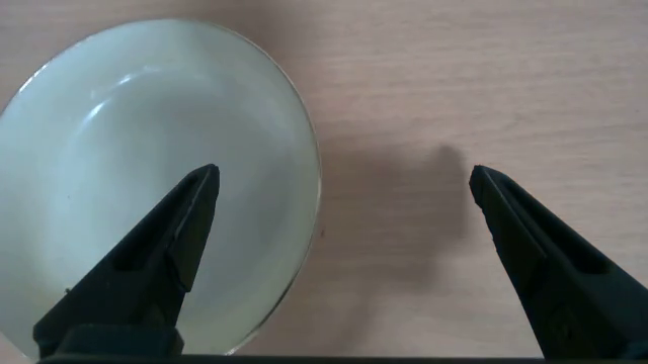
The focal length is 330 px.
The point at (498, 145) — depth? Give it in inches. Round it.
6 inches
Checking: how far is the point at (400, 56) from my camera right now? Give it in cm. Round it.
16 centimetres
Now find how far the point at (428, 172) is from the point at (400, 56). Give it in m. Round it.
0.06 metres
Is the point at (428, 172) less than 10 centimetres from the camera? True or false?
false
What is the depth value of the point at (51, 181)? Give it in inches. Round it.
7 inches
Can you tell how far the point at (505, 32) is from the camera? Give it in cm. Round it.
15 centimetres
